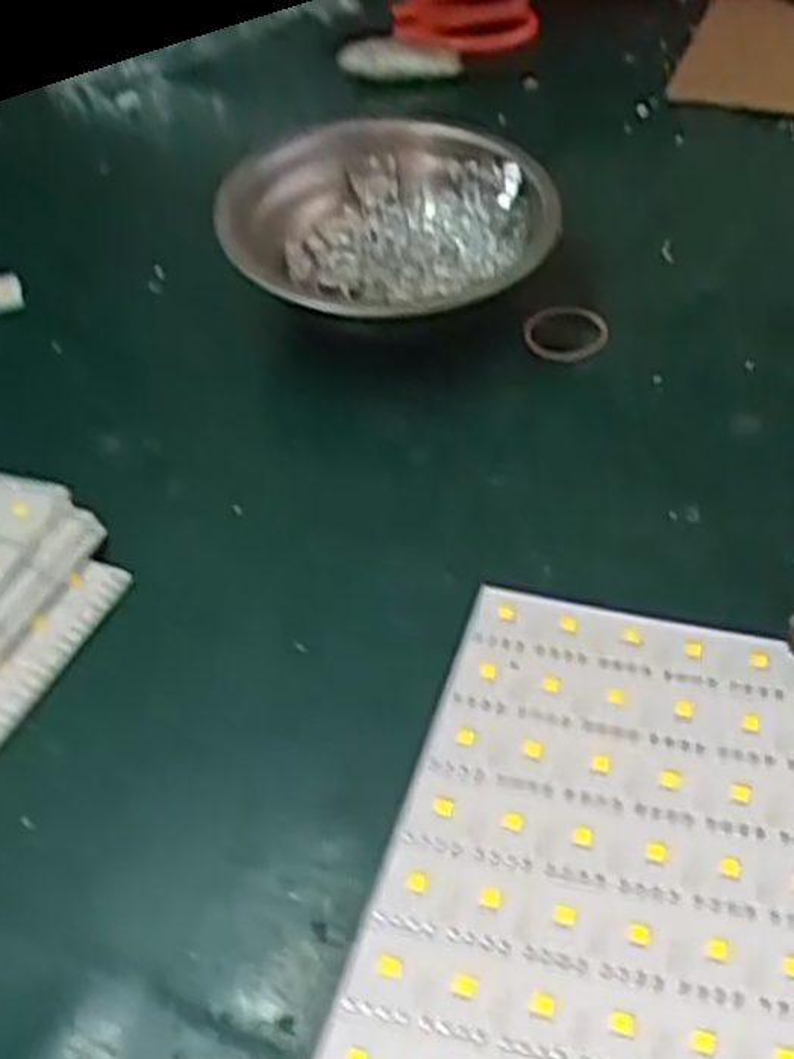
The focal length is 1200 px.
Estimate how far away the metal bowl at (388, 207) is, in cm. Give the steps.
Edges: (213, 220), (563, 220)
Real size ≈ 13.4 cm
Apparent size = 563 − 213 = 350 px
Distance from the camera = focal length × real size ÷ apparent size = 1200 × 13.4 ÷ 350 = 45.9 cm
